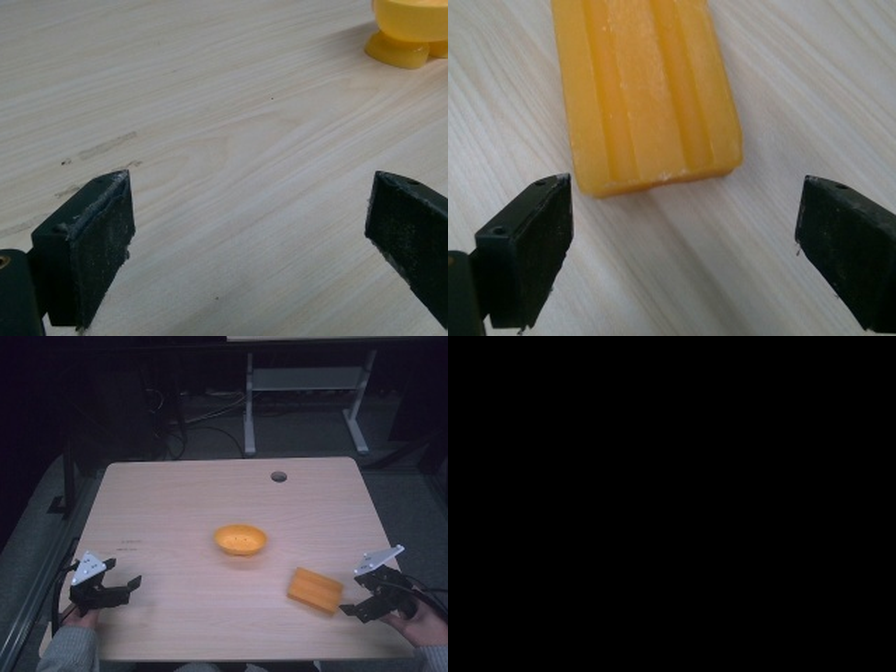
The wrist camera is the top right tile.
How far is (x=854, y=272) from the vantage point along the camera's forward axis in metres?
0.076

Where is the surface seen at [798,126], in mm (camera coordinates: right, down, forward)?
(65, -21, 161)

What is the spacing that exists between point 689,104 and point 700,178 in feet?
0.115

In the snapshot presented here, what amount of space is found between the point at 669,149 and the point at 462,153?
0.109 metres

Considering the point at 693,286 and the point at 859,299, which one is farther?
the point at 693,286

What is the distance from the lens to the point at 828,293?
146 mm

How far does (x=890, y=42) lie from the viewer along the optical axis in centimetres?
17.1

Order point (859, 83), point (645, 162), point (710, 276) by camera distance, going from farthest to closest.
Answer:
point (859, 83) → point (710, 276) → point (645, 162)

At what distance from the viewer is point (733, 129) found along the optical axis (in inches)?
5.03

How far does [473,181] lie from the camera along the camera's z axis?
0.481 feet

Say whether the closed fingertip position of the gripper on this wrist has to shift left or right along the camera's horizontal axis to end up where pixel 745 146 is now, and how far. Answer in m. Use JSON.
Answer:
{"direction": "right", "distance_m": 0.035}

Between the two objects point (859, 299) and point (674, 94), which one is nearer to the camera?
point (859, 299)

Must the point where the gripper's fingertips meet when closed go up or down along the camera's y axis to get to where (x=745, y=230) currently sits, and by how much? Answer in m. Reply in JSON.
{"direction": "down", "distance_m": 0.022}

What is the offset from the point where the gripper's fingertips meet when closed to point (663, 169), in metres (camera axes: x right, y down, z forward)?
(-0.006, -0.008, 0.010)

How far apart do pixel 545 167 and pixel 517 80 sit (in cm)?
5.1

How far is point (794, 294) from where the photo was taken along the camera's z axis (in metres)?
0.145

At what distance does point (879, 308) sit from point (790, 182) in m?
0.090

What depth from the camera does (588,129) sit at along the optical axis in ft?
0.407

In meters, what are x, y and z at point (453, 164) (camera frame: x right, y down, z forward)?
(-0.112, -0.002, 0.148)

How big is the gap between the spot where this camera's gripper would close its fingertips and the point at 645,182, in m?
0.016

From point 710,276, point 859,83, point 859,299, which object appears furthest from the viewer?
point 859,83

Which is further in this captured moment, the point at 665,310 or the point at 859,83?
the point at 859,83

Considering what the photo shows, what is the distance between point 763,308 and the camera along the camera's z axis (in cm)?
14.3

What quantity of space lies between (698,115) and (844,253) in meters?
0.074

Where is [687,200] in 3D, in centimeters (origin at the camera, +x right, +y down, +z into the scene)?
(0.8, 1.6, 15.0)

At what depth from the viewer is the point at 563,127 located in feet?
0.505
